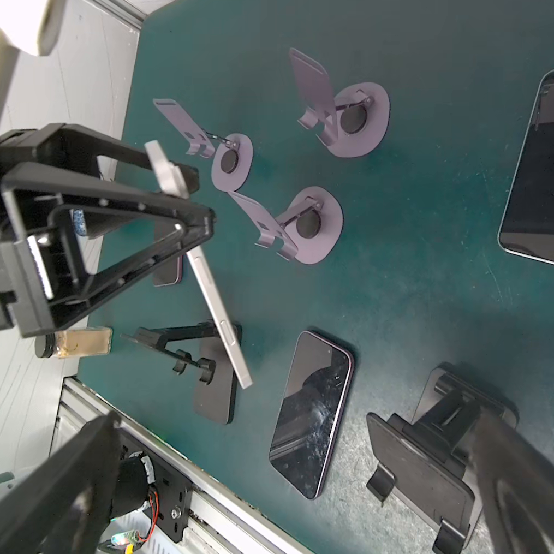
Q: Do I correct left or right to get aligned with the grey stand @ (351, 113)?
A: To reach the grey stand @ (351, 113), the hand has to go right.
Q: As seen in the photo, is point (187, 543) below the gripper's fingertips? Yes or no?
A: Yes.
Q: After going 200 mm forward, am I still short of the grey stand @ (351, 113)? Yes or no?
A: Yes.
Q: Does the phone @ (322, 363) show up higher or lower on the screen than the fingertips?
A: In the picture, the phone @ (322, 363) appears higher than the fingertips.
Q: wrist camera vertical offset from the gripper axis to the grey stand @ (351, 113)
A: The tool-frame vertical offset from the gripper line to the grey stand @ (351, 113) comes out to 9 mm up.
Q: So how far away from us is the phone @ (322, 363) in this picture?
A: The photo places the phone @ (322, 363) at a depth of 395 mm.
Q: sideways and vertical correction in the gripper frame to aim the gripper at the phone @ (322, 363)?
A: Aligning the claw with the phone @ (322, 363) in the gripper frame takes 33 mm right and 210 mm down.
